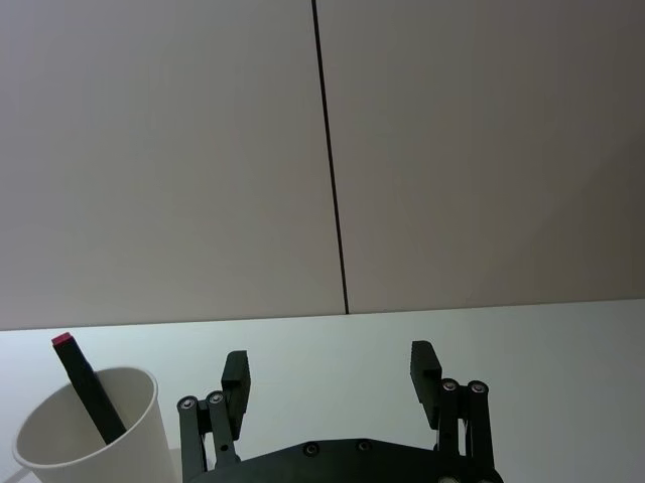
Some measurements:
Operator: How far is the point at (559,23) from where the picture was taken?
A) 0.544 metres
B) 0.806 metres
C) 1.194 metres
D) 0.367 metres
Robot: D)
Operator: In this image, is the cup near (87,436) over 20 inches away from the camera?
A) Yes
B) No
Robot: B)
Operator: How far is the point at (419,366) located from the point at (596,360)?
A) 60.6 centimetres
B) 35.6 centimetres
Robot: B)
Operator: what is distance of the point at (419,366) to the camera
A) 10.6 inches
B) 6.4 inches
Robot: B)
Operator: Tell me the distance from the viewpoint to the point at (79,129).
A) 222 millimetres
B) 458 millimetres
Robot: B)
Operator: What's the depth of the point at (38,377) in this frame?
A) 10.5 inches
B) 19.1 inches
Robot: B)
